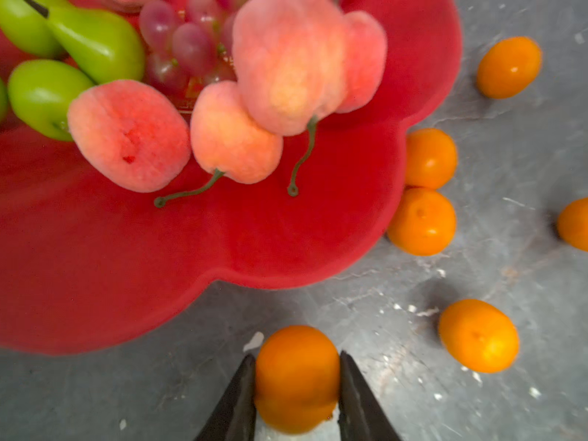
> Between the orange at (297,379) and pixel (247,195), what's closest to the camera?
The closer one is the orange at (297,379).
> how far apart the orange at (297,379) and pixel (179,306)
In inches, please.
~1.7 in
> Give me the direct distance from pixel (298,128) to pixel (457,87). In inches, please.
About 5.8 in, straight-line.
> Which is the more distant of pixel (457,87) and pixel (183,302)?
I think pixel (457,87).
